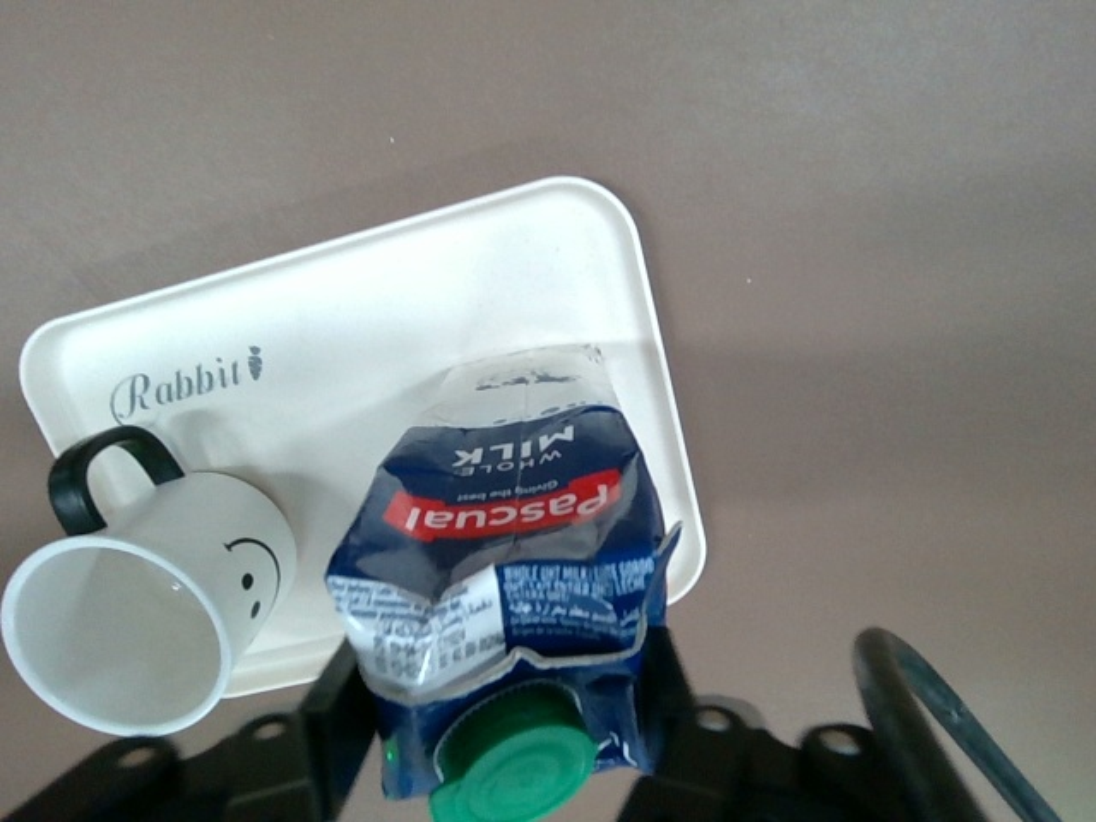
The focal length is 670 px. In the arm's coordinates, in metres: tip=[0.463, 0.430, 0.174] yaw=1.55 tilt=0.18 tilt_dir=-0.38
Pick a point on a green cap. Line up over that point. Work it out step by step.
Green cap: at (516, 757)
Spot straight below the gripper: (508, 654)
Gap right in the image ≈ 0.007 m
Gap up in the image ≈ 0.012 m (measured parallel to the ground, though from here the point appears below the landing spot)
Image right, in the arm's axes = (cos(yaw), sin(yaw)) = (cos(1.55), sin(1.55)) = (0.021, 1.000)
Image up, in the arm's axes = (-sin(yaw), cos(yaw)) = (-1.000, 0.021)
Move = gap right * image right + gap up * image up = 0.007 * (0.021, 1.000) + 0.012 * (-1.000, 0.021) = (-0.012, 0.007) m
New position = tip + move = (0.463, 0.430) + (-0.012, 0.007) = (0.451, 0.437) m
Distance to move = sqrt((-0.012)^2 + 0.007^2) = 0.014 m
Lined up before the move (within 0.02 m)? 0.014 < 0.02, so yes
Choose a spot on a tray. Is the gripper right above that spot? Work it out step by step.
Tray: at (283, 369)
Spot straight below the gripper: (508, 654)
Gap right in the image ≈ -0.130 m
Gap up in the image ≈ 0.034 m
Image right, in the arm's axes = (cos(yaw), sin(yaw)) = (cos(1.55), sin(1.55)) = (0.021, 1.000)
Image up, in the arm's axes = (-sin(yaw), cos(yaw)) = (-1.000, 0.021)
Move = gap right * image right + gap up * image up = -0.130 * (0.021, 1.000) + 0.034 * (-1.000, 0.021) = (-0.037, -0.129) m
New position = tip + move = (0.463, 0.430) + (-0.037, -0.129) = (0.426, 0.301) m
Distance to move = sqrt((-0.037)^2 + (-0.129)^2) = 0.134 m
Lined up (within 0.02 m)? 0.134 >= 0.02, so no
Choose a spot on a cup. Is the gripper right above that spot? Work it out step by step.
Cup: at (131, 617)
Spot straight below the gripper: (508, 654)
Gap right in the image ≈ -0.203 m
Gap up in the image ≈ -0.081 m (measured parallel to the ground, though from here the point appears above the landing spot)
Image right, in the arm's axes = (cos(yaw), sin(yaw)) = (cos(1.55), sin(1.55)) = (0.021, 1.000)
Image up, in the arm's axes = (-sin(yaw), cos(yaw)) = (-1.000, 0.021)
Move = gap right * image right + gap up * image up = -0.203 * (0.021, 1.000) + (-0.081) * (-1.000, 0.021) = (0.077, -0.205) m
New position = tip + move = (0.463, 0.430) + (0.077, -0.205) = (0.540, 0.225) m
Distance to move = sqrt(0.077^2 + (-0.205)^2) = 0.219 m
Lined up (within 0.02 m)? 0.219 >= 0.02, so no
